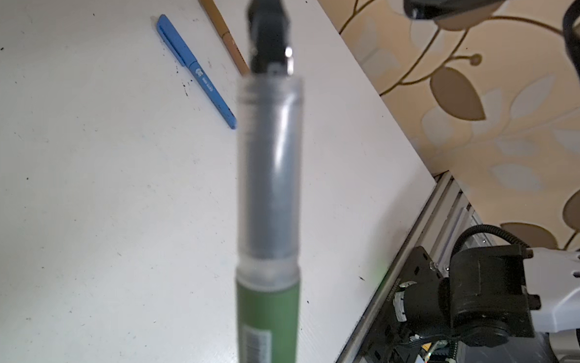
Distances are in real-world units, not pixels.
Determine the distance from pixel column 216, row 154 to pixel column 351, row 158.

approx. 0.217 meters

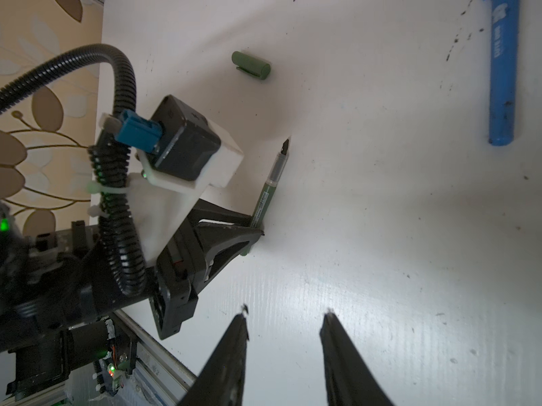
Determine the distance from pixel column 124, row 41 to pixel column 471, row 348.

approx. 0.721 meters

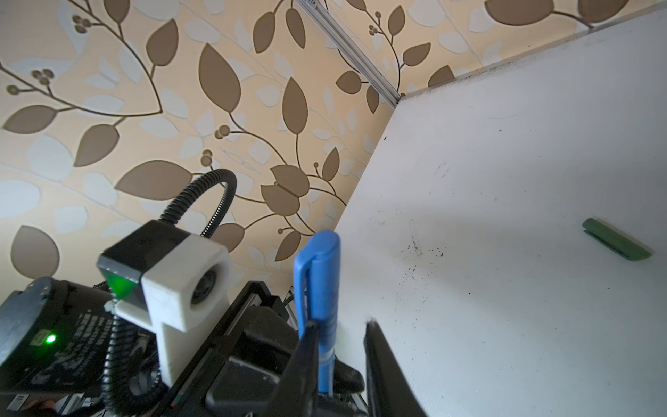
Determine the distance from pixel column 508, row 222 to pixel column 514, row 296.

approx. 0.105 meters

